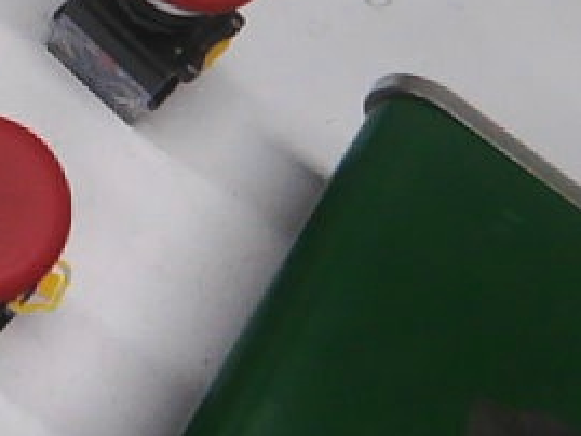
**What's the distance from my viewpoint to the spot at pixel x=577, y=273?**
Roughly 24.8 cm.

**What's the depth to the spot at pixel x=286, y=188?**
That's 30.4 cm.

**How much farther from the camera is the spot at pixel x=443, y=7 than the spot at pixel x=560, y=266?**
Around 9.5 cm, I think.

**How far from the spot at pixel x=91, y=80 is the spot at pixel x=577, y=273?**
Around 13.2 cm.

